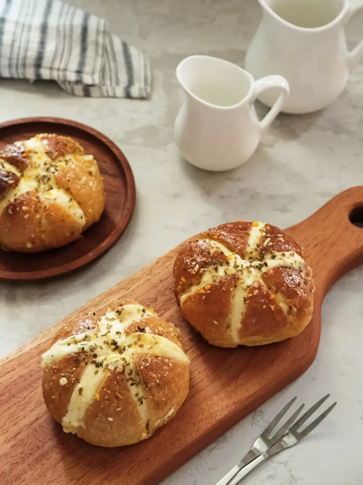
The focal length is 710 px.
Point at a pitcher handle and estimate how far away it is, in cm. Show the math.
Position in the image: (280, 100)
Edge pixels: (267, 127), (274, 74)
Size in pixels = sqrt((274 - 267)^2 + (127 - 74)^2) = 53 px
True size ≈ 4.3 cm
Depth = focal length * true size / size in pixels = 710 * 4.3 / 53 = 57.6 cm
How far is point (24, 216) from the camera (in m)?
0.530
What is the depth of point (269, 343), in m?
0.510
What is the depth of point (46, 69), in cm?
66.4
